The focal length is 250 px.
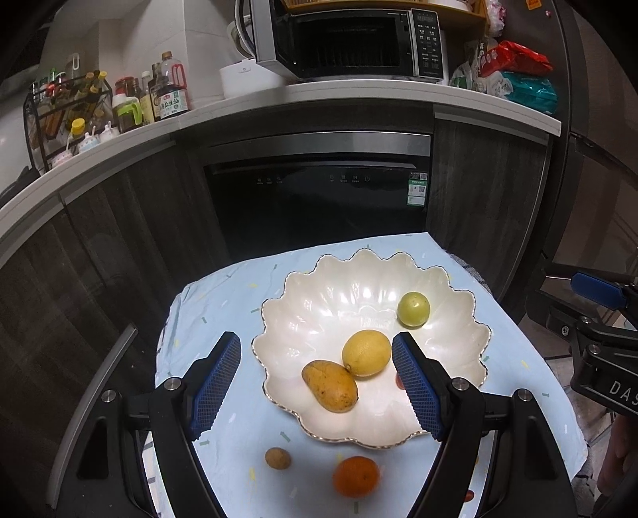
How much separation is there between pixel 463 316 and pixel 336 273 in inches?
7.74

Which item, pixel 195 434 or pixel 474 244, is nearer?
pixel 195 434

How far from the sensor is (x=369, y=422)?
0.751 ft

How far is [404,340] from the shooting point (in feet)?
0.337

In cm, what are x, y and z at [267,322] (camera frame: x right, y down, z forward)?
(-6.0, 6.4, 29.7)

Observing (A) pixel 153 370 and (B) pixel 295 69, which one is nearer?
(B) pixel 295 69

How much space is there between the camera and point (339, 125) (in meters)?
0.460

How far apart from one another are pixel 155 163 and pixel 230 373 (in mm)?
600

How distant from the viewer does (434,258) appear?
0.435 metres

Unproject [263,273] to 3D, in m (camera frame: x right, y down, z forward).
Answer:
(-0.100, 0.004, 0.462)

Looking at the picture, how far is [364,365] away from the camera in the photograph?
25.0 centimetres

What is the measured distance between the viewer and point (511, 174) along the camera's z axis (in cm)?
40.6

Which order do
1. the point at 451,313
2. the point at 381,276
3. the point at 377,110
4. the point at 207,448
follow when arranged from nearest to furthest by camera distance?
1. the point at 207,448
2. the point at 451,313
3. the point at 381,276
4. the point at 377,110

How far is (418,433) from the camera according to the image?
0.173m

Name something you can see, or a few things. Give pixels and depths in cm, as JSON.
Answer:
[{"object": "bowl", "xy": [303, 295], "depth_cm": 34.7}, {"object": "orange", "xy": [356, 476], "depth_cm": 16.3}, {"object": "table", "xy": [223, 303], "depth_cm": 40.4}]

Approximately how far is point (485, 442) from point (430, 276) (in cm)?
24.7

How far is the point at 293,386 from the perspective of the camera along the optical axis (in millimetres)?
257

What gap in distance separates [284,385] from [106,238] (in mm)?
461
